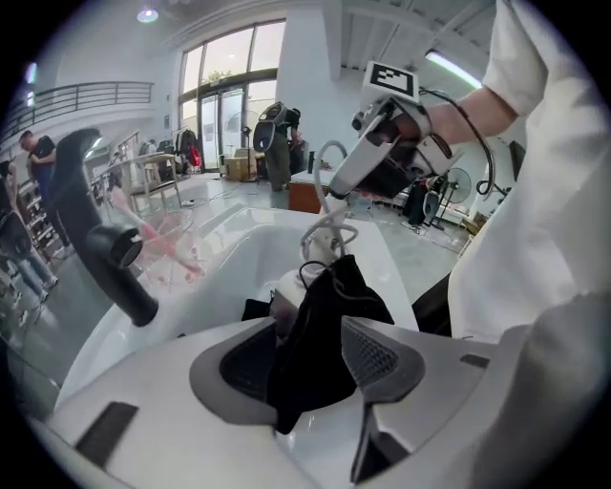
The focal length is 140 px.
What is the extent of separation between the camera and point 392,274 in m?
0.219

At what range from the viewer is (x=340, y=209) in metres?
0.155

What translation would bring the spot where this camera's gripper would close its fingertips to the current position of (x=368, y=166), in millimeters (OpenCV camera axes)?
(55, -136, 21)

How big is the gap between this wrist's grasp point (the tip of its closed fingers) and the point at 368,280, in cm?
14.0

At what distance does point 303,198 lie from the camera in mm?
911

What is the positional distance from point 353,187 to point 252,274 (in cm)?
25.7

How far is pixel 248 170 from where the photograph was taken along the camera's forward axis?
2842 mm

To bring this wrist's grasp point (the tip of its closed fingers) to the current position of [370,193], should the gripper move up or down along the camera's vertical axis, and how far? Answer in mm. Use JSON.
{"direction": "up", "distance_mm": 128}

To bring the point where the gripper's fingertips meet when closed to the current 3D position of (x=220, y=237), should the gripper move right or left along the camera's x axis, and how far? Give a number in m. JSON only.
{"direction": "left", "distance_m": 0.183}

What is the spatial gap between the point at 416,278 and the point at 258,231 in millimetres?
1704

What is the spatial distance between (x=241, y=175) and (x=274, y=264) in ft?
10.887

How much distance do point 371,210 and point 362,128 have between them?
2916 mm

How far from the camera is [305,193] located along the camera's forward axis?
0.891 meters

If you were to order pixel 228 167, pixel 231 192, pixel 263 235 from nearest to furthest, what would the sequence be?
1. pixel 263 235
2. pixel 231 192
3. pixel 228 167

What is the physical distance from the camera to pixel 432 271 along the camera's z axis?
144.6 cm

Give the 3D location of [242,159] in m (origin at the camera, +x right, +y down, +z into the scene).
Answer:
(-1.409, -1.896, 2.713)

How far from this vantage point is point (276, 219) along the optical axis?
34.3 cm

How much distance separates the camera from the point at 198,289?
16.3cm

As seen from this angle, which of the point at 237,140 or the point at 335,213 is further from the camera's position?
the point at 237,140

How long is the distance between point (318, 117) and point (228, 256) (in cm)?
336.6

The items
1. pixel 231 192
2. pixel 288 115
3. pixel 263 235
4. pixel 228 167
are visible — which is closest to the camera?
pixel 263 235

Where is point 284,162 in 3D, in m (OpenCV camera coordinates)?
(-0.347, -1.293, 2.021)

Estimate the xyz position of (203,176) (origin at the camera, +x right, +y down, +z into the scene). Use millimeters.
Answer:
(-2851, -1940, 3225)

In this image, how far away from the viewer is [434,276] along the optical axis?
54.24 inches

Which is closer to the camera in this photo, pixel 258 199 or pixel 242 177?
pixel 258 199

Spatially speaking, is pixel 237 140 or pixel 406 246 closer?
pixel 406 246

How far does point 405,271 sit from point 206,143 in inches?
217.53
